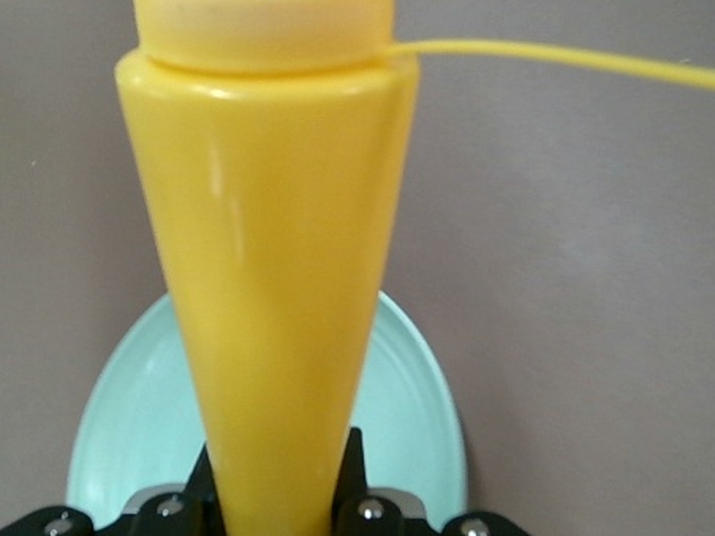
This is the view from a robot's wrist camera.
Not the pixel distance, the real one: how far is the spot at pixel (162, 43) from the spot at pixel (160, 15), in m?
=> 0.003 metres.
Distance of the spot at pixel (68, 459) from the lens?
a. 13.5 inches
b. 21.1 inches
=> a.
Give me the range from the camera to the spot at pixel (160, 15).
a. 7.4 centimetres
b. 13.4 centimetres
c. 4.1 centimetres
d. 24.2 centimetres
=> a.
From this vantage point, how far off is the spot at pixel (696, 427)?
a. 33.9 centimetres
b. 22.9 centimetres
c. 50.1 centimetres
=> b.
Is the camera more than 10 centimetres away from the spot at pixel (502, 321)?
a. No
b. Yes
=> b.
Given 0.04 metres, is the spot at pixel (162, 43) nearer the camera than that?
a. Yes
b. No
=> b.
